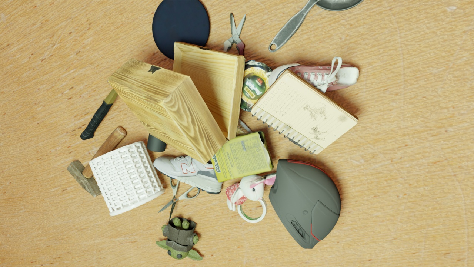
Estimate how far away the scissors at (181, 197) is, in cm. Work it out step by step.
Opposite edges: (171, 178), (158, 212)
Physical size across the line of sight ≈ 12.3 cm
Size in pixels = sqrt((171 - 158)^2 + (212 - 178)^2) = 36 px
Focal length ≈ 340 px
Depth = focal length * physical size / size in pixels = 340 * 12.3 / 36 = 116.2 cm
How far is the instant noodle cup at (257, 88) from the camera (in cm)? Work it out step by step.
Opposite edges: (254, 60), (249, 111)
Physical size across the line of sight ≈ 14.4 cm
Size in pixels = sqrt((254 - 249)^2 + (111 - 60)^2) = 51 px
Depth = focal length * physical size / size in pixels = 340 * 14.4 / 51 = 96.0 cm
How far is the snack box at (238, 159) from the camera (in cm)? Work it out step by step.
Opposite edges: (213, 165), (268, 150)
Physical size across the line of sight ≈ 16.5 cm
Size in pixels = sqrt((268 - 213)^2 + (165 - 150)^2) = 57 px
Depth = focal length * physical size / size in pixels = 340 * 16.5 / 57 = 98.4 cm
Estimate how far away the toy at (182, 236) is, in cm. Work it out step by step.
Opposite edges: (156, 241), (198, 241)
Physical size across the line of sight ≈ 14.2 cm
Size in pixels = 198 - 156 = 42 px
Depth = focal length * physical size / size in pixels = 340 * 14.2 / 42 = 115.0 cm
